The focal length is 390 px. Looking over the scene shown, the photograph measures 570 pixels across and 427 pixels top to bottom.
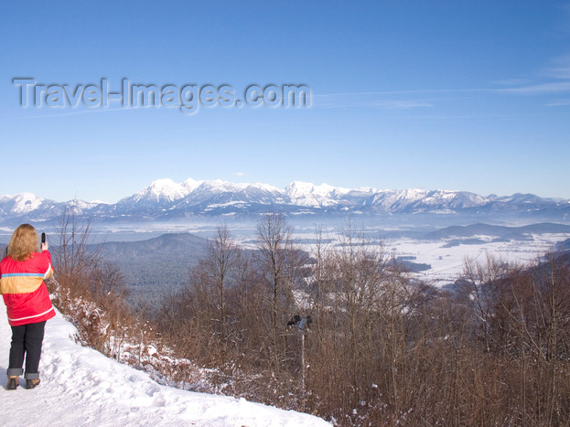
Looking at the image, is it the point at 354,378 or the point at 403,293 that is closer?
the point at 354,378

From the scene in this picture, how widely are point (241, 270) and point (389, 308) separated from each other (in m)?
23.6

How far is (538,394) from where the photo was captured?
26.1ft

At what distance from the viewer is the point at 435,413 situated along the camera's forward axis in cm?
763

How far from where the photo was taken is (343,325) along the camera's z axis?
1555 cm

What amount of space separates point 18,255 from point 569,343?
23.2 meters

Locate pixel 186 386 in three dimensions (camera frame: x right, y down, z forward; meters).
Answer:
(-1.84, 3.22, 7.25)

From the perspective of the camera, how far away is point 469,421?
7342 mm

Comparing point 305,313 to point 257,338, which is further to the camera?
point 257,338

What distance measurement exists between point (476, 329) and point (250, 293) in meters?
17.2

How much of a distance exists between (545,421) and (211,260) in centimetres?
2816

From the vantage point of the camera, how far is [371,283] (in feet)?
59.7

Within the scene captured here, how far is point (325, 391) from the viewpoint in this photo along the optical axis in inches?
314

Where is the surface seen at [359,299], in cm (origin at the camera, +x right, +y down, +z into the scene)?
(329, 384, 1743)

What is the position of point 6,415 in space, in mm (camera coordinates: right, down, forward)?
(-2886, 2102, 4024)

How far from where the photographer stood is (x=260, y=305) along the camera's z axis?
29.1 metres

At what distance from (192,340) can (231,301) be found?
25.7 metres

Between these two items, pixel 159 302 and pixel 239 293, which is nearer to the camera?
pixel 239 293

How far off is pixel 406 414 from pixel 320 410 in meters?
1.68

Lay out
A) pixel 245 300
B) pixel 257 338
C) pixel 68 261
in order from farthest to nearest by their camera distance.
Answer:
1. pixel 245 300
2. pixel 257 338
3. pixel 68 261

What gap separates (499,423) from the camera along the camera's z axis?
761 cm

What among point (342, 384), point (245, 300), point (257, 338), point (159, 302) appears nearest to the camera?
point (342, 384)

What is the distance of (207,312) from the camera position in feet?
90.1
